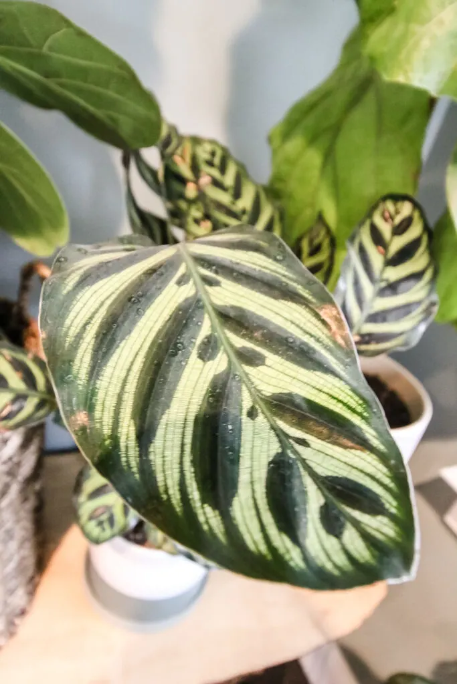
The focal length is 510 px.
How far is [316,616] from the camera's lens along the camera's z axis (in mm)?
606

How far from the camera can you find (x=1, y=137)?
410 mm

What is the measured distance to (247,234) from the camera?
13.2 inches

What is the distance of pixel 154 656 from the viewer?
0.55 metres

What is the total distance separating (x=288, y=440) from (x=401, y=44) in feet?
0.78

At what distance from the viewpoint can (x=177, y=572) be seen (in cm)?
52

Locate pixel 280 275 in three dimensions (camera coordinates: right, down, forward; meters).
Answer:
(0.03, -0.04, 0.30)

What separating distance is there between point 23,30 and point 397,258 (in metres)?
0.32

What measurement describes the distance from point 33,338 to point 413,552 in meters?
0.36

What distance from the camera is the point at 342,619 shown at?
608mm

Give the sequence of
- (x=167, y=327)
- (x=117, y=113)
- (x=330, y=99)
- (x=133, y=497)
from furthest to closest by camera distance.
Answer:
(x=330, y=99)
(x=117, y=113)
(x=167, y=327)
(x=133, y=497)

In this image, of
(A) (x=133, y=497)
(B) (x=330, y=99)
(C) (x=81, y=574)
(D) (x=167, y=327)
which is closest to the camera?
(A) (x=133, y=497)

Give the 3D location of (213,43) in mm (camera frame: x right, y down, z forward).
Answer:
(-17, -335, 576)

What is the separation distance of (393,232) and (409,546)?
0.82 ft

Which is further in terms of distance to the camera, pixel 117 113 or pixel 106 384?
pixel 117 113

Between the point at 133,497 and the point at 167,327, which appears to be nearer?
the point at 133,497

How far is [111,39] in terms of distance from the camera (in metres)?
0.55

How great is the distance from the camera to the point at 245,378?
25cm

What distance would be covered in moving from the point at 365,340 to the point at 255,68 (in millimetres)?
383

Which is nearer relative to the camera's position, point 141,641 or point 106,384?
point 106,384

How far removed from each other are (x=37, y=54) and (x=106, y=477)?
0.32 m

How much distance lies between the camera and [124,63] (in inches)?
15.2

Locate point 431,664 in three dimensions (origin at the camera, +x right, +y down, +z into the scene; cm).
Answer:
(30, 48, 76)
